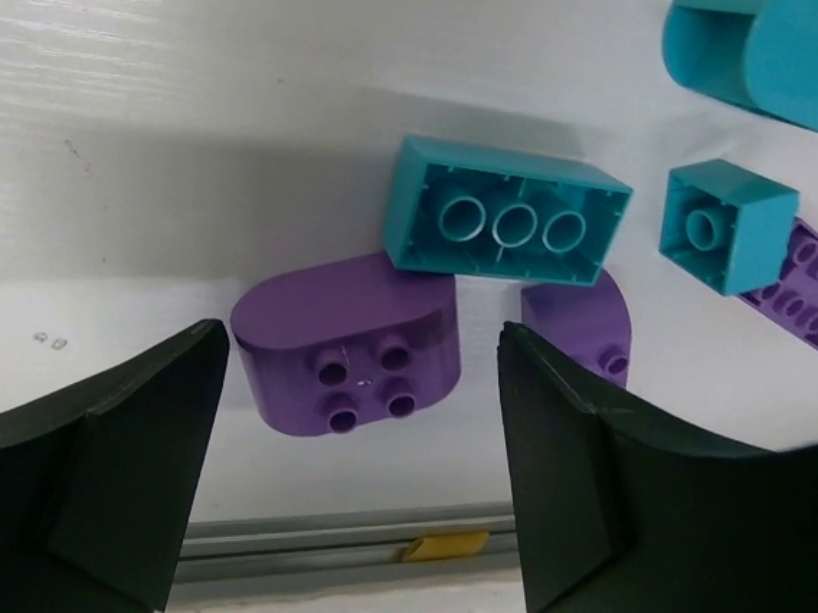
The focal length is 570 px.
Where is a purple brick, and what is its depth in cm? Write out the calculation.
Pixel: (349, 343)
Endpoints: (245, 369), (456, 321)
Size in the image = √((456 - 245)² + (369 - 321)²) = 216 px
Real size ≈ 5.8 cm
Distance = focal length · real size / size in the image = 570 · 5.8 / 216 = 15.3 cm
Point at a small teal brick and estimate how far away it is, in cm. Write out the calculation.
Pixel: (480, 210)
Endpoints: (389, 199), (614, 233)
Size in the image = √((614 - 389)² + (233 - 199)²) = 228 px
Real size ≈ 6.6 cm
Distance = focal length · real size / size in the image = 570 · 6.6 / 228 = 16.5 cm
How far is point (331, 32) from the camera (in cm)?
14.2
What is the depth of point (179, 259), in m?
0.163
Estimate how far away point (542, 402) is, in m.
0.095
